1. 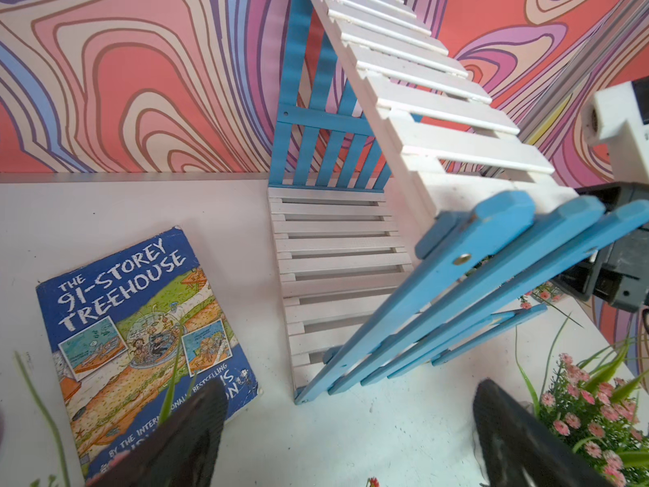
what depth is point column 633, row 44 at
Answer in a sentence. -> The z-distance from the camera to point column 633, row 44 is 44.9 cm.
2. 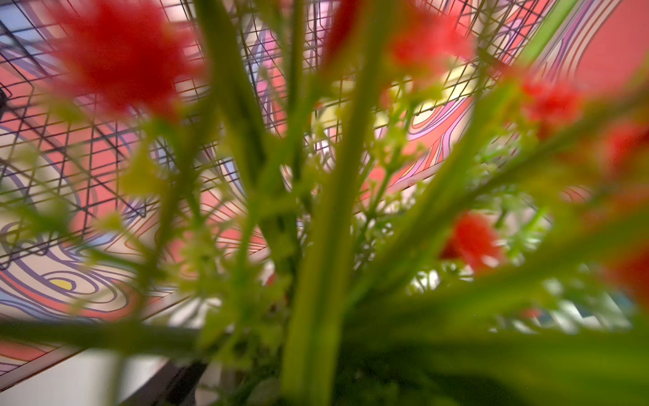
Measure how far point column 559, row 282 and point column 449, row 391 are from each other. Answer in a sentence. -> The Euclidean distance from point column 559, row 282 to point column 449, row 391 measures 4.9 cm.
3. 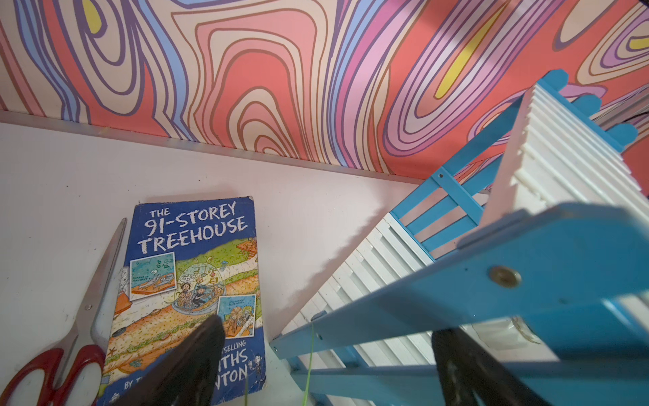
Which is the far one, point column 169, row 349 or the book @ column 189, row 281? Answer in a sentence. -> Between point column 169, row 349 and the book @ column 189, row 281, the one lying at greater depth is the book @ column 189, row 281.
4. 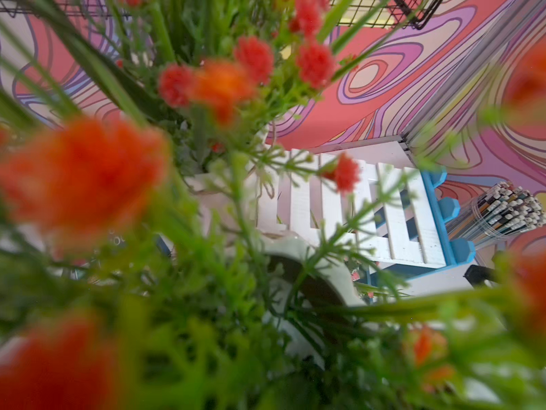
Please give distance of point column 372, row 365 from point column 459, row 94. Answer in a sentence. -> In the real scene, point column 372, row 365 and point column 459, row 94 are separated by 76.7 cm, point to point.
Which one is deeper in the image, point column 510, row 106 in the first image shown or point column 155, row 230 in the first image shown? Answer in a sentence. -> Between point column 155, row 230 in the first image shown and point column 510, row 106 in the first image shown, the one lying at greater depth is point column 510, row 106 in the first image shown.
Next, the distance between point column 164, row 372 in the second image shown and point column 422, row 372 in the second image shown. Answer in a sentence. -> The distance separating point column 164, row 372 in the second image shown and point column 422, row 372 in the second image shown is roughly 7.5 cm.
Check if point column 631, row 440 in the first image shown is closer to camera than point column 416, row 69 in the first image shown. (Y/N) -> N
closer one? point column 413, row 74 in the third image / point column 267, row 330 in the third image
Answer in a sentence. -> Weighing point column 413, row 74 in the third image against point column 267, row 330 in the third image for camera distance, the nearer is point column 267, row 330 in the third image.
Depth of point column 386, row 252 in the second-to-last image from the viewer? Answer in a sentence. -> Point column 386, row 252 in the second-to-last image sits 38.3 cm from the camera.
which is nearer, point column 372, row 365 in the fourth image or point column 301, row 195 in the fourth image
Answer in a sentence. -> When point column 372, row 365 in the fourth image and point column 301, row 195 in the fourth image are compared by distance to the camera, the closer is point column 372, row 365 in the fourth image.
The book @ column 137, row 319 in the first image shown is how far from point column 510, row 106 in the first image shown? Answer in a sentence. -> The segment joining point column 510, row 106 in the first image shown and the book @ column 137, row 319 in the first image shown has a length of 75.5 cm.
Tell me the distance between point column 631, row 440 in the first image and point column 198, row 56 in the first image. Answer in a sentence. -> As the crow flies, point column 631, row 440 in the first image to point column 198, row 56 in the first image is 57.5 cm.
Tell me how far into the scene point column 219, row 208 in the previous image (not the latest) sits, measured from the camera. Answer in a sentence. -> Point column 219, row 208 in the previous image (not the latest) lies at roughly 28.5 cm from the camera.
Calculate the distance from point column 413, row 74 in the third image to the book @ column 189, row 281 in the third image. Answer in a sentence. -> The distance from point column 413, row 74 in the third image to the book @ column 189, row 281 in the third image is 41.7 cm.
